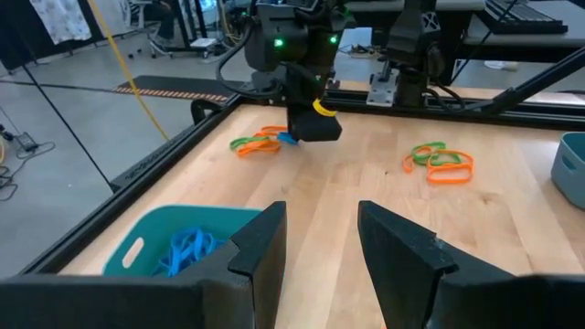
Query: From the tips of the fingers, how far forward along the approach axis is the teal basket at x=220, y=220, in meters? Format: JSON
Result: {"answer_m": 0.179}
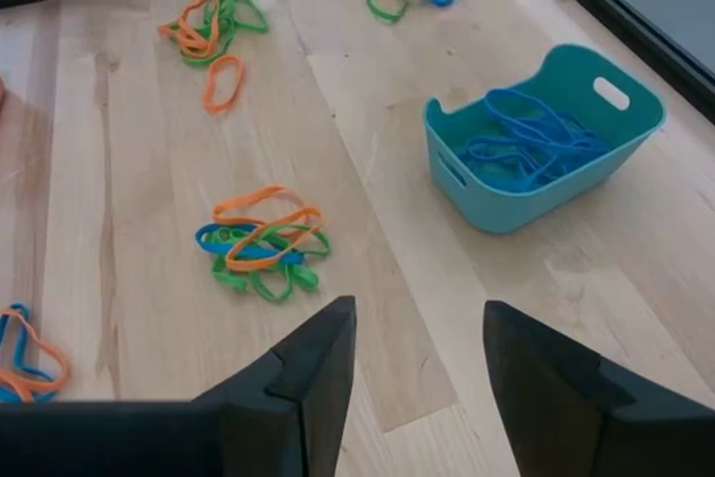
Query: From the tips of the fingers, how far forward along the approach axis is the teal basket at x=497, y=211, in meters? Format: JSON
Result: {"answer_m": 0.167}
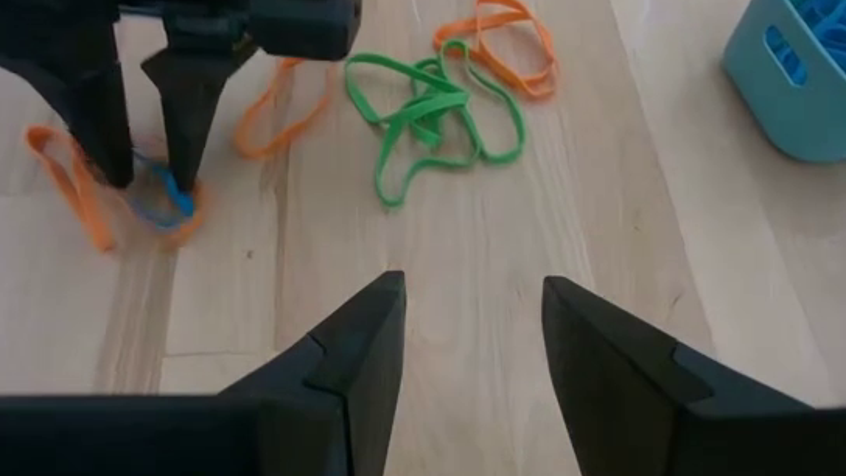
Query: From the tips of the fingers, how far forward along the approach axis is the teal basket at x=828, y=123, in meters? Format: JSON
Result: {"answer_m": 0.130}
